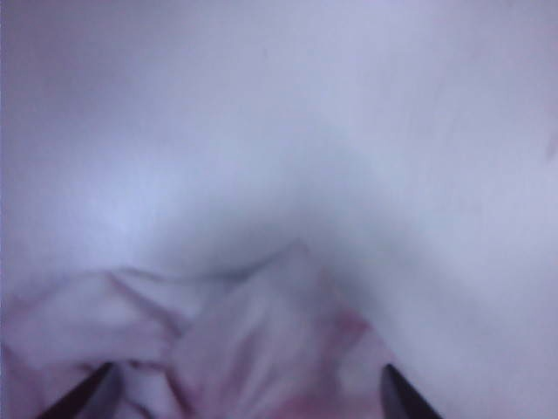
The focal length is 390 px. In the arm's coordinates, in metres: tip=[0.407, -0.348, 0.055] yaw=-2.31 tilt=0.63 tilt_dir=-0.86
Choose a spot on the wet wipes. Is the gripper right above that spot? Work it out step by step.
Wet wipes: at (235, 345)
Going straight down, the gripper lands at: (247, 350)
Offset right in the picture ≈ -0.004 m
Offset up in the picture ≈ 0.002 m
Picture right, in the arm's axes = (cos(yaw), sin(yaw)) = (cos(-2.31), sin(-2.31)) = (-0.674, -0.739)
Picture up, in the arm's axes = (-sin(yaw), cos(yaw)) = (0.739, -0.674)
Move = offset right × picture right + offset up × picture up = -0.004 × (-0.674, -0.739) + 0.002 × (0.739, -0.674) = (0.004, 0.002) m
Target = tip + move = (0.407, -0.348) + (0.004, 0.002) = (0.411, -0.346) m
Distance to move = √(0.004² + 0.002²) = 0.004 m
Lined up (within 0.02 m)? 0.004 < 0.02, so yes
